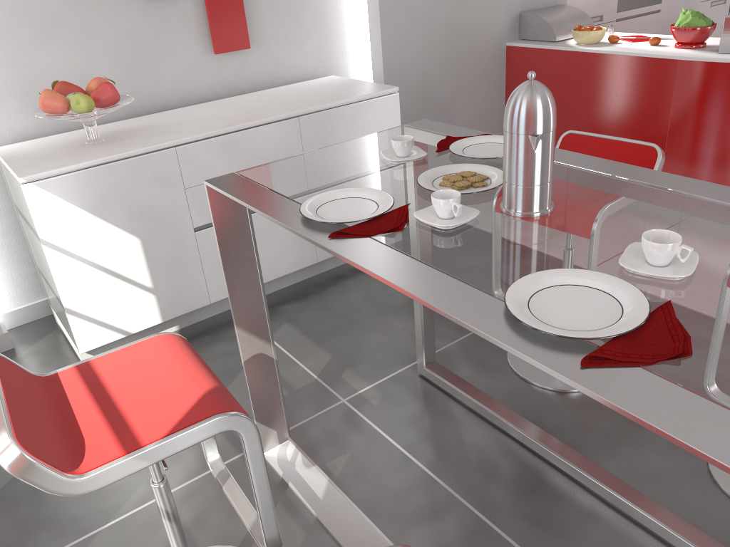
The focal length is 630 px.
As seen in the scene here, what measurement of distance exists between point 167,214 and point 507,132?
1827 mm

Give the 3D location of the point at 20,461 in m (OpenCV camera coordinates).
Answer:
(-0.57, 0.31, 1.04)

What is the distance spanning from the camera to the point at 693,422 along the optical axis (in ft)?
2.45

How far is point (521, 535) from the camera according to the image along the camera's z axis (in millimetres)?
1810

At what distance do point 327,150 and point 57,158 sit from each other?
1295 mm

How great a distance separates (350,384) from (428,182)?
3.88ft

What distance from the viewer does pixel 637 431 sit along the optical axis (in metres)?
2.14

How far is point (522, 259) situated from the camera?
1155 millimetres

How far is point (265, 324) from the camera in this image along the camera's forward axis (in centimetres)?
195

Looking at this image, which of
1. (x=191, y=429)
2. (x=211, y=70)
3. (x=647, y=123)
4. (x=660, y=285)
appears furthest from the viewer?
(x=647, y=123)

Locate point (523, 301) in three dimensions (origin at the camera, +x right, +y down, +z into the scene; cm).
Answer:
(25, 5, 101)

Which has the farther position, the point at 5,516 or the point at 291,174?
the point at 5,516

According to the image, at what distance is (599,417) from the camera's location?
2214 mm

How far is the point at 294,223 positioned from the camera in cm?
140

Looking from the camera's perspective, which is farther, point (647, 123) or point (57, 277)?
point (647, 123)

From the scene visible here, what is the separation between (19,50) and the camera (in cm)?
278

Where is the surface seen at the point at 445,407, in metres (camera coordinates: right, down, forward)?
(0.30, 0.49, 2.33)

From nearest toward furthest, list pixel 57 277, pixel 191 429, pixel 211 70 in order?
pixel 191 429 → pixel 57 277 → pixel 211 70

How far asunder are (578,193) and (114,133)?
218 cm

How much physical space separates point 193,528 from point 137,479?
0.33m

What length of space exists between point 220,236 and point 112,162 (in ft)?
3.26

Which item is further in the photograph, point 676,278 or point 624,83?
point 624,83

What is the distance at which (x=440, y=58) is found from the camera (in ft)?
12.9
